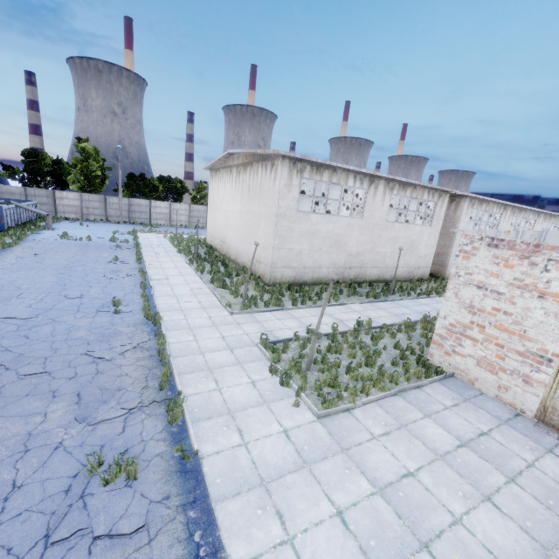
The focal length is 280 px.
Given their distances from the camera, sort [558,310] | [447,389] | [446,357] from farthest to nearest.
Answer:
[446,357], [447,389], [558,310]

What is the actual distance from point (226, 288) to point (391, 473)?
12.4 meters

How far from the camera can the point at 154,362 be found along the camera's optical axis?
8711 mm

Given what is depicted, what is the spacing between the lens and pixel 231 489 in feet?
17.0

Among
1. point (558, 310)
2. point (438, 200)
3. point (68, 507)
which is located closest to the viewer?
point (68, 507)

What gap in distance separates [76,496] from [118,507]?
2.62 feet

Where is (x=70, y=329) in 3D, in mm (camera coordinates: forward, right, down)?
(10070, -7537, 1810)

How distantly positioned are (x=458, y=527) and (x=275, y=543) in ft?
10.9

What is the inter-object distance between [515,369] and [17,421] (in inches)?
513

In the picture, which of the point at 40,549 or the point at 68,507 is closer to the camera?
the point at 40,549

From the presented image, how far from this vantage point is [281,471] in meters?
5.65

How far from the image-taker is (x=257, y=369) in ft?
29.5

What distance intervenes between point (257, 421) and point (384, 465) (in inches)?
118

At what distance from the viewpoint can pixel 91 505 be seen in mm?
4652

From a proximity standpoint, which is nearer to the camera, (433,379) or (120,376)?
(120,376)

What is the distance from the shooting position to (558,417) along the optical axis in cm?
760

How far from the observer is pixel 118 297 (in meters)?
13.4

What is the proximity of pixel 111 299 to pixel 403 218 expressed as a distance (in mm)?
25988

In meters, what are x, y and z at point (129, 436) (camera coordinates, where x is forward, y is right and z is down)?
(6.04, -3.23, 3.39)

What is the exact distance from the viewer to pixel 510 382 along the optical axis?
855 cm

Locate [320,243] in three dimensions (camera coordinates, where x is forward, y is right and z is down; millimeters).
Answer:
(19016, 2823, -2466)

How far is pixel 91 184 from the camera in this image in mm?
40156

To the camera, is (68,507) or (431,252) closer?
(68,507)
